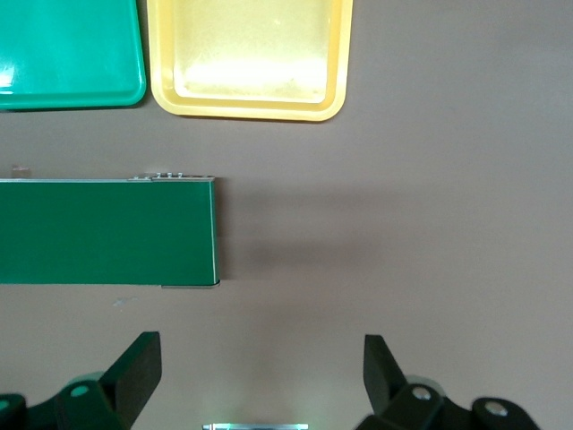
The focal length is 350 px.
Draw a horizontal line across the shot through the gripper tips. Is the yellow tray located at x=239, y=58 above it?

yes

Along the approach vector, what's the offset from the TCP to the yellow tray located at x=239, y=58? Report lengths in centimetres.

35

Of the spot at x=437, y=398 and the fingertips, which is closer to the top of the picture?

the fingertips

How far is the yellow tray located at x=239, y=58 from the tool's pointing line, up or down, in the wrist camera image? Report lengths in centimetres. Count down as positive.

-24

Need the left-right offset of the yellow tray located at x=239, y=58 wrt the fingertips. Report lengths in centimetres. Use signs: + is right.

-6

